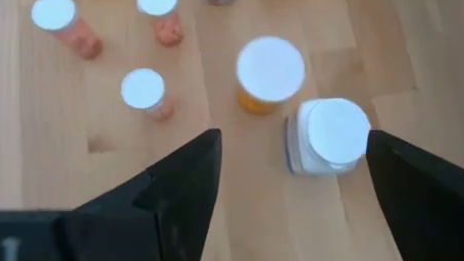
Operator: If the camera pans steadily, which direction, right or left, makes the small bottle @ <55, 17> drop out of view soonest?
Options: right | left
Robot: right
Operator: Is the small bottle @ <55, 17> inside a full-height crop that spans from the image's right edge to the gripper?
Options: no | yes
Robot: no
